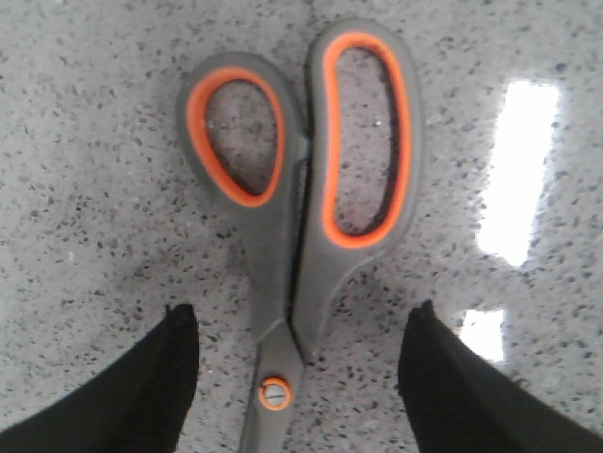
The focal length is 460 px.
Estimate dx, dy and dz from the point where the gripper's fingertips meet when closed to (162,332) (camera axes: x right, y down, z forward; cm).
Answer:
(-2.8, -0.7, -2.0)

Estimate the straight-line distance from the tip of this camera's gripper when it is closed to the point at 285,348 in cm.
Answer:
4.1

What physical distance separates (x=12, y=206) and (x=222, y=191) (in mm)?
85

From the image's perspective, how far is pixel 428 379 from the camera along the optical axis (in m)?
0.10

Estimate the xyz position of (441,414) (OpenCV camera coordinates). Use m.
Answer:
(0.027, 0.040, 0.090)

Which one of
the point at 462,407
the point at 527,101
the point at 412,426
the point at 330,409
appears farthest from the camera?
the point at 330,409

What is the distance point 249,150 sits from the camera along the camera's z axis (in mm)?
160

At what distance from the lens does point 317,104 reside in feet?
0.47

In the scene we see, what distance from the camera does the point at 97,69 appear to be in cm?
16.4

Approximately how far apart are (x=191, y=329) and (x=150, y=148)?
3.19 inches

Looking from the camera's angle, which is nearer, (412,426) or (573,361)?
(412,426)

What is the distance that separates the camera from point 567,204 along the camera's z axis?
5.68 inches

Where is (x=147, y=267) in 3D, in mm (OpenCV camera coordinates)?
(-56, 22, 169)

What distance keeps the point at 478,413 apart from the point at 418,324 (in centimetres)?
3.2

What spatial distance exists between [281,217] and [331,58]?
0.05 m

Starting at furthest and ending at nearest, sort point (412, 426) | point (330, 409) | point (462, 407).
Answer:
point (330, 409) > point (412, 426) > point (462, 407)

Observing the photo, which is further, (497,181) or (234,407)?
(234,407)

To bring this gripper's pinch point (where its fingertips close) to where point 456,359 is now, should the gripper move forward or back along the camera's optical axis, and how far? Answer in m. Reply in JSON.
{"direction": "back", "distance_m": 0.027}

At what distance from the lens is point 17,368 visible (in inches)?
7.14

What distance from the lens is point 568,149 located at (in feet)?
0.47

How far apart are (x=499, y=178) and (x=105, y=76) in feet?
0.45

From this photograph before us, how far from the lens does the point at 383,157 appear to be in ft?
0.50

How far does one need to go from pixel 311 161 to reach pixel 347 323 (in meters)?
0.06

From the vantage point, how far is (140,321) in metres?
0.17

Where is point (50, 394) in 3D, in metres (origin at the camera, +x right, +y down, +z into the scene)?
(-0.097, 0.072, 0.180)

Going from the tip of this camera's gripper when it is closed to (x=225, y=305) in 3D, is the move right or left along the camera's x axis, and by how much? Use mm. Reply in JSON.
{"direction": "left", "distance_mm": 27}

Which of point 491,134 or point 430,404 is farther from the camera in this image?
point 491,134
